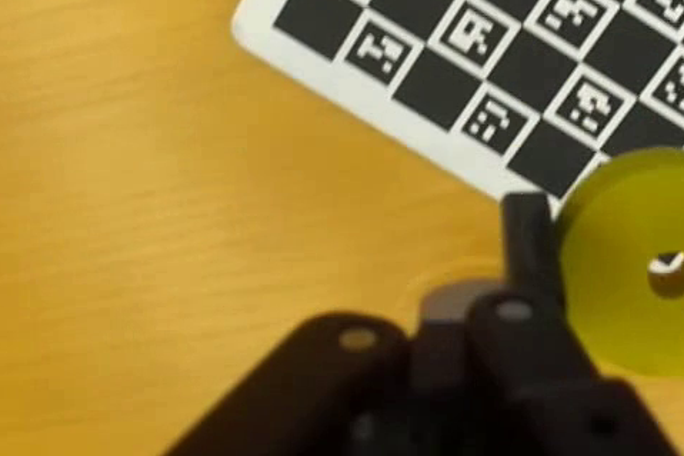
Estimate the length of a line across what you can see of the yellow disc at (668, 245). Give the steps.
Actual size ≈ 3.7 cm
Edge pixels: (660, 148), (681, 377)
Size in the image = √((681 − 660)² + (377 − 148)²) = 230 px
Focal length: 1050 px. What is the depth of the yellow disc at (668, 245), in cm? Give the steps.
Depth = focal length × actual size ÷ size in the image = 1050 × 3.7 ÷ 230 = 16.9 cm
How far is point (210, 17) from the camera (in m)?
0.324
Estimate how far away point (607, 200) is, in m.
0.162
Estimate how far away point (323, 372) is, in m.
0.112
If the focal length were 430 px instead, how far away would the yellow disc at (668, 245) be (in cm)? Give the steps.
Depth = focal length × actual size ÷ size in the image = 430 × 3.7 ÷ 230 = 6.9 cm
